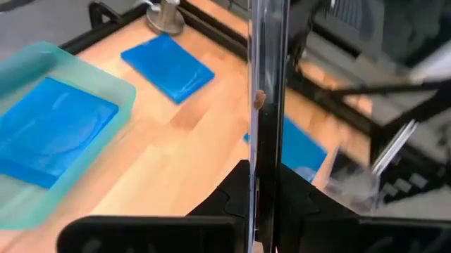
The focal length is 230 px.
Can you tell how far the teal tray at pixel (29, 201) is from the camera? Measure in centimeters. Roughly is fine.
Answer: Around 32 centimeters.
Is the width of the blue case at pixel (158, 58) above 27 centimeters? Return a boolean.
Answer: false
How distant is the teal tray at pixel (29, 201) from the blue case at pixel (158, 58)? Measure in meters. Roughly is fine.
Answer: About 0.37 meters apart.
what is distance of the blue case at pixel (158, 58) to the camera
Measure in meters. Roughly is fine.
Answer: The blue case at pixel (158, 58) sits about 0.55 meters away.
